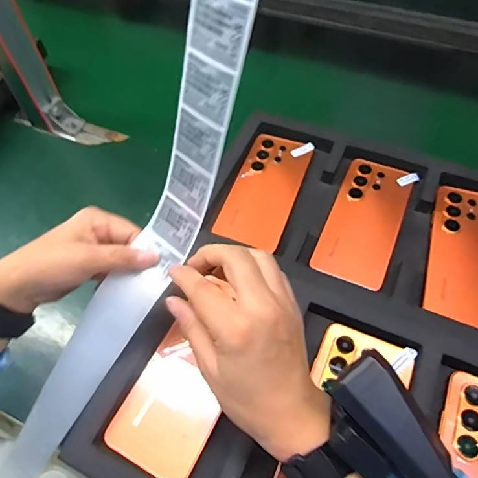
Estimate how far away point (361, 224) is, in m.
0.47
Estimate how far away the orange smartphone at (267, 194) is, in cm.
50.8
